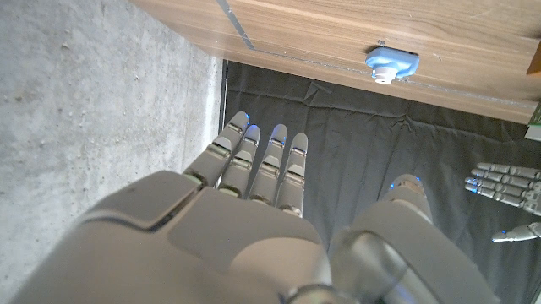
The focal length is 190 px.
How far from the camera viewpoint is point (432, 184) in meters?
0.813

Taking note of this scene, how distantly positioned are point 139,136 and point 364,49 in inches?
21.58

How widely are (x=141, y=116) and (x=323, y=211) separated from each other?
800 millimetres

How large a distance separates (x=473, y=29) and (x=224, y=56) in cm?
67.9

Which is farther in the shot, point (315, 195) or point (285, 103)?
point (315, 195)

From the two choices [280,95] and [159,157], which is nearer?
[159,157]

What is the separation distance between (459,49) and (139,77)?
61.5cm

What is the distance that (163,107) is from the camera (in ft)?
1.803

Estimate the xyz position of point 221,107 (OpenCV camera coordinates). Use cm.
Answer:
(-24.2, -21.6, 86.2)

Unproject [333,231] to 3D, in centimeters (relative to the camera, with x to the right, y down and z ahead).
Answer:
(29.6, 33.6, 93.2)

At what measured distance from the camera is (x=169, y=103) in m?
0.572

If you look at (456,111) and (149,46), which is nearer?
(149,46)

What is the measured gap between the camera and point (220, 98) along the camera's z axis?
855 millimetres

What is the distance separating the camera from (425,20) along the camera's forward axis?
0.230 meters

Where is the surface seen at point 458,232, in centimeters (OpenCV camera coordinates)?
(83.4, 30.9, 84.8)

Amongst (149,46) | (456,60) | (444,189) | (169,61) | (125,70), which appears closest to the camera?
(456,60)

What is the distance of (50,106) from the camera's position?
28.9 centimetres

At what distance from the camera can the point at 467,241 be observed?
2.795ft

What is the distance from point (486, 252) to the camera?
853 mm

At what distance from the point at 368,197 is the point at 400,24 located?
746 millimetres

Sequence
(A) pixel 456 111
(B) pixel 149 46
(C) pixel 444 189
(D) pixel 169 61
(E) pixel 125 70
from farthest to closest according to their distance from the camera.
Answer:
1. (C) pixel 444 189
2. (A) pixel 456 111
3. (D) pixel 169 61
4. (B) pixel 149 46
5. (E) pixel 125 70

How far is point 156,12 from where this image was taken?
0.404 meters

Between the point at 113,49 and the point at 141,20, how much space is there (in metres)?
0.101
